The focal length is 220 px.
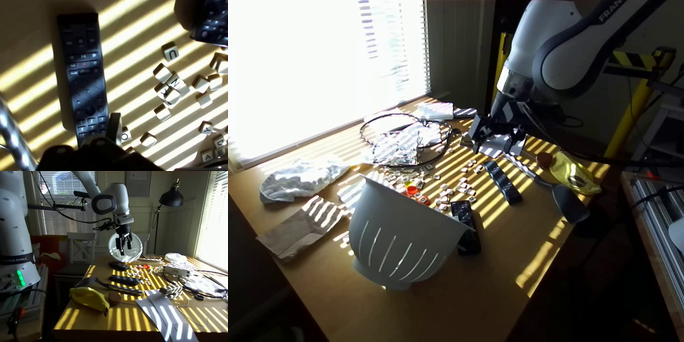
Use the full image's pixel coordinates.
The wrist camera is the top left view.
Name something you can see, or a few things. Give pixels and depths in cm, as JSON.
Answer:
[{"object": "letter tiles", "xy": [174, 81], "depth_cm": 30.4}]

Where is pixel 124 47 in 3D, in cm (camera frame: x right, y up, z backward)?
(1.4, 4.9, -28.1)

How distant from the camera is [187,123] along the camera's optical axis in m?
0.341

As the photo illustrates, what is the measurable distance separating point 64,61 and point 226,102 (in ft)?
0.830

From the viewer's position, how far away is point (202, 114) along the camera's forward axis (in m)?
0.338

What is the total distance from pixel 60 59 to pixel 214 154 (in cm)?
30.5

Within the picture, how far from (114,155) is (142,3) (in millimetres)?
210

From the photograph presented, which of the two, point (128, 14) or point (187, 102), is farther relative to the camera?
point (187, 102)

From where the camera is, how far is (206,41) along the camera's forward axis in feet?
0.866

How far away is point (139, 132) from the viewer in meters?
0.336

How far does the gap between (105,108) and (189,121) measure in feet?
0.476

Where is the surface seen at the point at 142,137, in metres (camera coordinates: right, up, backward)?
(0.044, -0.082, -0.341)

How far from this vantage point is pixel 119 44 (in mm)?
279

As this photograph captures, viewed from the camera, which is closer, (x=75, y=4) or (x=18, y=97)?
(x=75, y=4)

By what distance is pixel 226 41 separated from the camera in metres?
0.267

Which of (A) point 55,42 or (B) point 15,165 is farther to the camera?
(B) point 15,165

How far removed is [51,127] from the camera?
12.40 inches

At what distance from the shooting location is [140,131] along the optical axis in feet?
1.102
